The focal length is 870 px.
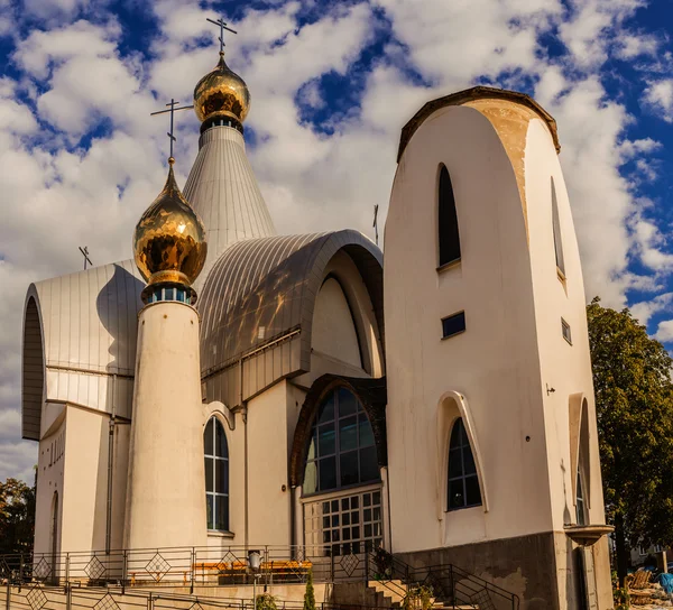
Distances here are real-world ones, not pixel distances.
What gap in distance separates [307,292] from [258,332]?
5.82ft

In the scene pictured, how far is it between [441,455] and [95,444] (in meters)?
9.78

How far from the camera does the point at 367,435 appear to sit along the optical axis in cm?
1961

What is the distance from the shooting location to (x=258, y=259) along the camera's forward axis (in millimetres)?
25000

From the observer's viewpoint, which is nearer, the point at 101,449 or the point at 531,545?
the point at 531,545

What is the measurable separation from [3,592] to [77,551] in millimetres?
4399

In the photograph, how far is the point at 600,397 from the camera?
2377 centimetres

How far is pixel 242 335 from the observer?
23.4 m

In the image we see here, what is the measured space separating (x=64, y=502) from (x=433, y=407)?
984 centimetres

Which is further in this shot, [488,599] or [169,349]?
[169,349]

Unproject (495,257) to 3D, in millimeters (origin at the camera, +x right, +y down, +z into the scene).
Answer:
(3110, -934, 17047)

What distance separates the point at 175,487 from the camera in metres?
18.9

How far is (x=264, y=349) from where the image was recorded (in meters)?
22.6

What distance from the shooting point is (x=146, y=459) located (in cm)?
1912

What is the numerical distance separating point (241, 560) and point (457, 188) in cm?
1022

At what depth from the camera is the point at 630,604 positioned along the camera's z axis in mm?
20234

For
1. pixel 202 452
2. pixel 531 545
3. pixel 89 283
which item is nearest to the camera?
pixel 531 545

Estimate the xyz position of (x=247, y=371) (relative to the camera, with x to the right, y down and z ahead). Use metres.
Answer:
(-2.34, 1.75, 22.84)

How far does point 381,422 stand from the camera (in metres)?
19.0

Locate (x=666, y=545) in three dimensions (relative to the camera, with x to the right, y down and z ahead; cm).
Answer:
(925, 674, 2436)

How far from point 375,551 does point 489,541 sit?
9.24 feet

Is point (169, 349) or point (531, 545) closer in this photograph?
point (531, 545)

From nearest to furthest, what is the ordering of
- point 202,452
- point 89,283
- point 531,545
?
point 531,545 → point 202,452 → point 89,283
